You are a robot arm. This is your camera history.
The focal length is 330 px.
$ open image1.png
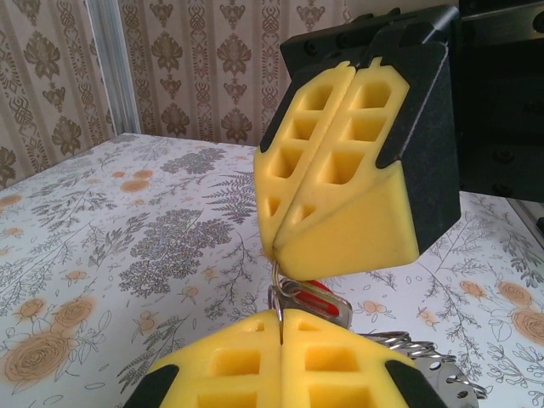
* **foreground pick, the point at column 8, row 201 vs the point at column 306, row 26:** the point at column 8, row 201
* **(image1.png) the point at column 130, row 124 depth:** 743 millimetres
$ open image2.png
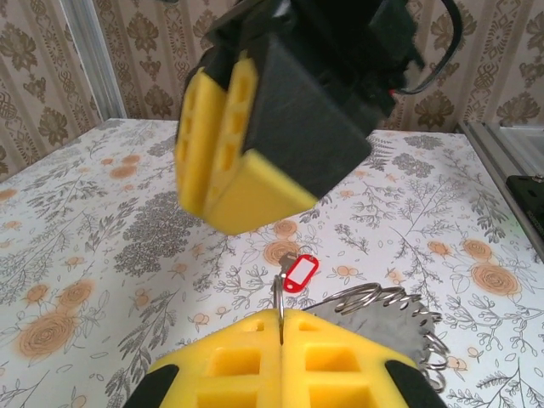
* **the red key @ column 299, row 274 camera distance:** 320 millimetres
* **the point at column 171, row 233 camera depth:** 381 millimetres
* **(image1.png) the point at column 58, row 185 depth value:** 487 millimetres
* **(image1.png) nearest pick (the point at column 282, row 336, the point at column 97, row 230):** the point at column 282, row 336
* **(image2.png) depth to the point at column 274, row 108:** 105 millimetres
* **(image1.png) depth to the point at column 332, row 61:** 111 millimetres
